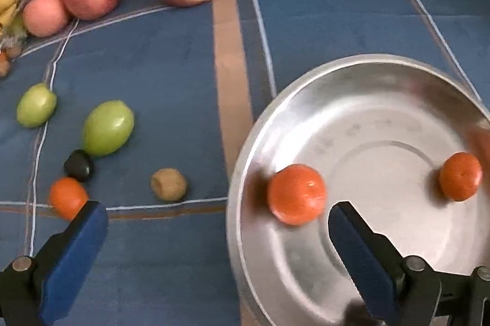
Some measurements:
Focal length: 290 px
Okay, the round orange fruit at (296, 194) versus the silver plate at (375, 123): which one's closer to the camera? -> the round orange fruit
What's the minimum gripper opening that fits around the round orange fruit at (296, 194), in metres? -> about 0.038m
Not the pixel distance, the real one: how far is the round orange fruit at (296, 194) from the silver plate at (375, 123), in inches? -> about 3.8in
